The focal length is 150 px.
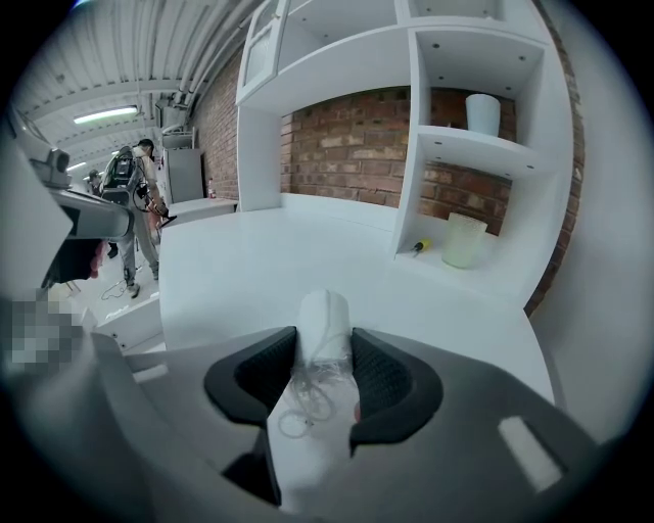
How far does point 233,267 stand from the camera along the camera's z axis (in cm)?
24.3

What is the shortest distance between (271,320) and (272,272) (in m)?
0.099

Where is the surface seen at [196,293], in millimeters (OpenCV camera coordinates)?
(-179, 51, 174)

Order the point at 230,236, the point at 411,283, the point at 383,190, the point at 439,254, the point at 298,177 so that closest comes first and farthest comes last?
the point at 411,283 → the point at 439,254 → the point at 230,236 → the point at 383,190 → the point at 298,177

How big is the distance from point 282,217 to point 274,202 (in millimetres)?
266

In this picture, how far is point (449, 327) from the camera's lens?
146 millimetres

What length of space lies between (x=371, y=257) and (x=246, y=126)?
2.581 ft

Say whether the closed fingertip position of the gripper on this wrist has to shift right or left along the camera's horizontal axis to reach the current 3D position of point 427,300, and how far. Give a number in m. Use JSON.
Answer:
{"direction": "right", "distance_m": 0.148}

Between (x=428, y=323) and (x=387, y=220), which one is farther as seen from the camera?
(x=387, y=220)

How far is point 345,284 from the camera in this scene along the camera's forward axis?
0.720 ft

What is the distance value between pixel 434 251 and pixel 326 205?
464 mm

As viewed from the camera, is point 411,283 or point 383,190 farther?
point 383,190

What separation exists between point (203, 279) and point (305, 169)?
74.6cm

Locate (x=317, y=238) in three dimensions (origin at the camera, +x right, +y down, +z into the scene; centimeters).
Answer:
(-2.4, -4.8, 38.9)

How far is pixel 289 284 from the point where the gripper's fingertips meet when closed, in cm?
11.7

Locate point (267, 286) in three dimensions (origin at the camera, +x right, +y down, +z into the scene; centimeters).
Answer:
(-8.3, 4.1, 20.6)

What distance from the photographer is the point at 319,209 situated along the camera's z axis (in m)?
0.676

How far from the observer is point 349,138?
556mm

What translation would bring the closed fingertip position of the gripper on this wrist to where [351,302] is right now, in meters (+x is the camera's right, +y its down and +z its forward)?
(0.037, 0.004, 0.080)

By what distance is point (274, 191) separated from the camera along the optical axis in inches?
30.88

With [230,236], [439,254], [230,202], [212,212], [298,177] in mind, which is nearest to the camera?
[439,254]

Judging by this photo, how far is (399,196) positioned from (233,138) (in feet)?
5.076

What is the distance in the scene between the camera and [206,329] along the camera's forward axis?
130 millimetres

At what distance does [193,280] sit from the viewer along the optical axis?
0.649 feet

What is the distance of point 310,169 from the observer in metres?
0.731

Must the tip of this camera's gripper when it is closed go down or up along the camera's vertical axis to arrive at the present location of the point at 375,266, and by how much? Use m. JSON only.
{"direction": "up", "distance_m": 0.037}
